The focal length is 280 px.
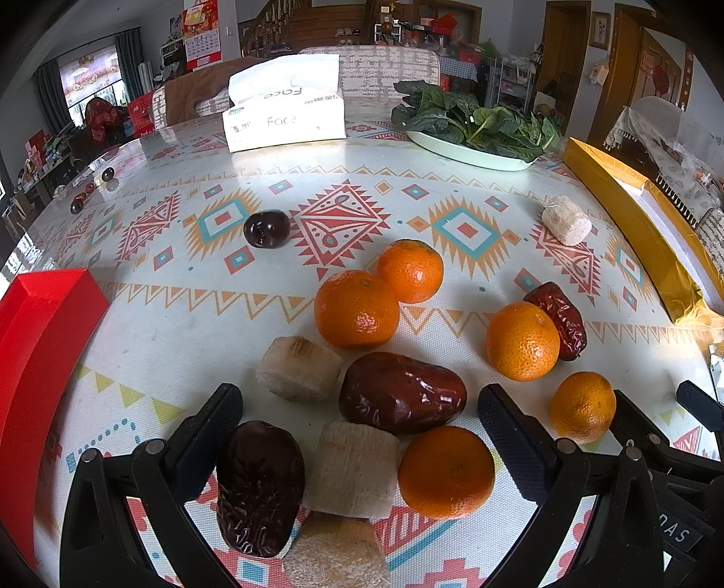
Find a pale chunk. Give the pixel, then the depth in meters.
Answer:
(353, 468), 0.074 meters

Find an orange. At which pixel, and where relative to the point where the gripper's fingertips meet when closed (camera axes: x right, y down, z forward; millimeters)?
(446, 473), offset (27, 18, -58)

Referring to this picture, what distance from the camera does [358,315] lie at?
4.22 inches

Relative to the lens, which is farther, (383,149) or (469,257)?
(383,149)

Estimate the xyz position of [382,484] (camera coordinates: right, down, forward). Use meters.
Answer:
(0.007, 0.055, 0.072)

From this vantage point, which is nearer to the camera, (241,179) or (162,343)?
(162,343)

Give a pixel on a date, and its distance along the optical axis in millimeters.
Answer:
(260, 486), 66 millimeters

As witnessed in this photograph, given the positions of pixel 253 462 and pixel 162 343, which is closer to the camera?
pixel 253 462

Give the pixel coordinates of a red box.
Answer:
(41, 344)

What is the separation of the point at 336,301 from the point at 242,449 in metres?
0.06

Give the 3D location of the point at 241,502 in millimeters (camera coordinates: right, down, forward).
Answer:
(-36, 59, 62)

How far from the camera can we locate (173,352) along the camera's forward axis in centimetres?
12.6

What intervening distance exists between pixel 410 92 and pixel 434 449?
0.39m

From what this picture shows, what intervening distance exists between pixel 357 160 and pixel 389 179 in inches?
1.95

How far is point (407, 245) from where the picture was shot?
129 millimetres

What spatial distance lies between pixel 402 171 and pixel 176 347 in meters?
0.23

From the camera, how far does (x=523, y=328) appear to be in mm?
100

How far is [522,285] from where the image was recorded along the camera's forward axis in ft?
0.50

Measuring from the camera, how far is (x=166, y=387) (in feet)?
0.37

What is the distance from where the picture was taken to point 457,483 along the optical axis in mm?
70

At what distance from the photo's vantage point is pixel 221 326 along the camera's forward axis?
0.14 meters

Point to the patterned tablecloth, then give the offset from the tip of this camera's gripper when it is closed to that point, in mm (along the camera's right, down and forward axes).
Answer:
(172,325), offset (-110, -23, 5)
